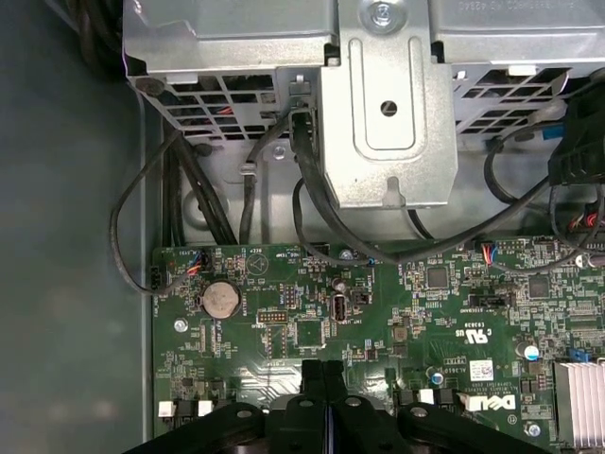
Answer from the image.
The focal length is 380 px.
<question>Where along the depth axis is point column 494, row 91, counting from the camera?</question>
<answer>165 millimeters.</answer>
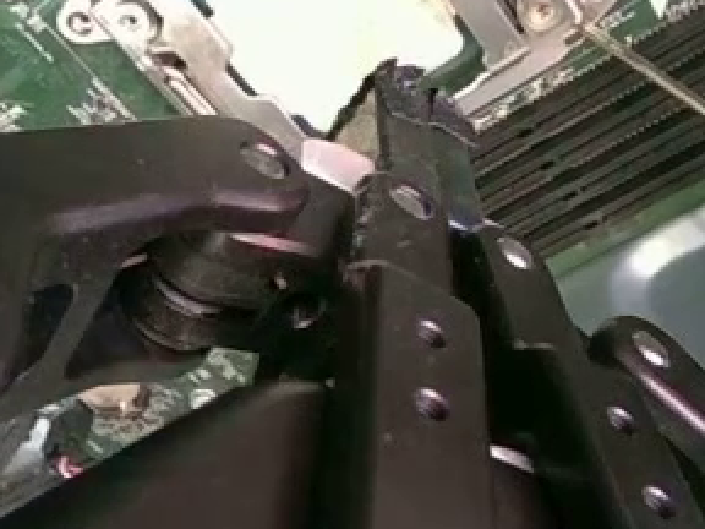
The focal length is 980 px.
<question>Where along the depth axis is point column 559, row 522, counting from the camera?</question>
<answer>88 millimeters.</answer>
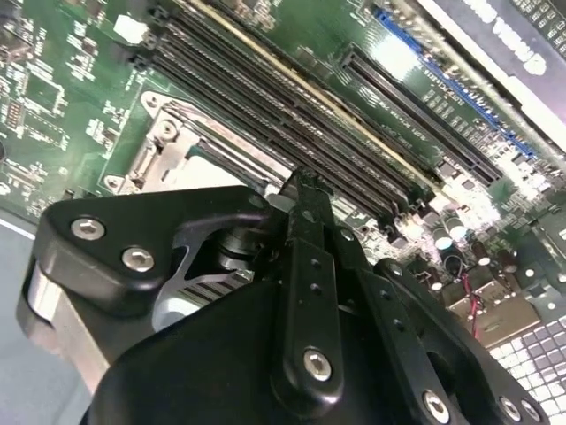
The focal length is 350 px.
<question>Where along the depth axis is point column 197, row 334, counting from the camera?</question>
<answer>65 millimeters.</answer>
